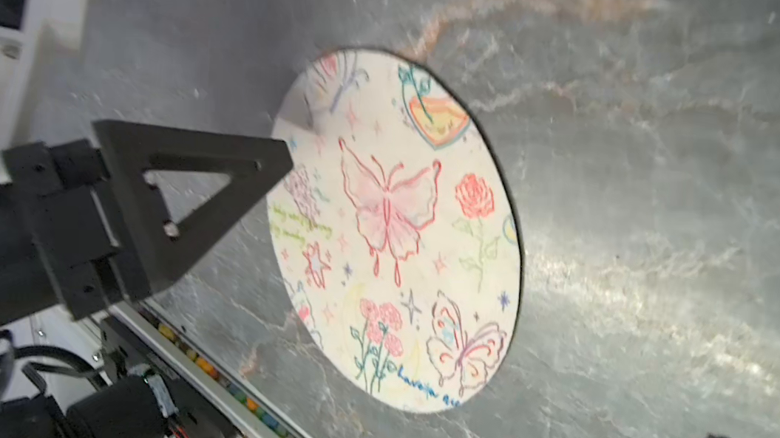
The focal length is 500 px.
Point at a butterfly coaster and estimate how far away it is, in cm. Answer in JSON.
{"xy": [395, 238], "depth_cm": 25.2}
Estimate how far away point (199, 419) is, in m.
0.413
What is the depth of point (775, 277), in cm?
16.3
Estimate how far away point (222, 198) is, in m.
0.224
